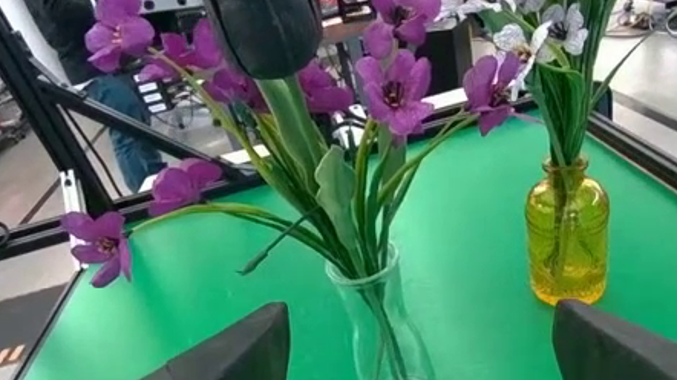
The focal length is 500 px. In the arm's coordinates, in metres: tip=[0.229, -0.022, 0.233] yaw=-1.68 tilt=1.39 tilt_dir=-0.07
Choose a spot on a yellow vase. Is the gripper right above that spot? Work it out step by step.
Yellow vase: pixel (565, 242)
Going straight down, the gripper lands: below the picture
Error right in the picture ≈ 0.116 m
Error up in the picture ≈ 0.261 m
Picture right, in the arm's axes = (cos(yaw), sin(yaw)) = (cos(-1.68), sin(-1.68)) = (-0.109, -0.994)
Picture up, in the arm's axes = (-sin(yaw), cos(yaw)) = (0.994, -0.109)
Move = error right × picture right + error up × picture up = 0.116 × (-0.109, -0.994) + 0.261 × (0.994, -0.109) = (0.247, -0.144) m
New position = tip + move = (0.229, -0.022) + (0.247, -0.144) = (0.476, -0.166) m
Length of the move = √(0.247² + (-0.144)²) = 0.286 m
Lined up (within 0.02 m)? 0.286 ≥ 0.02, so no
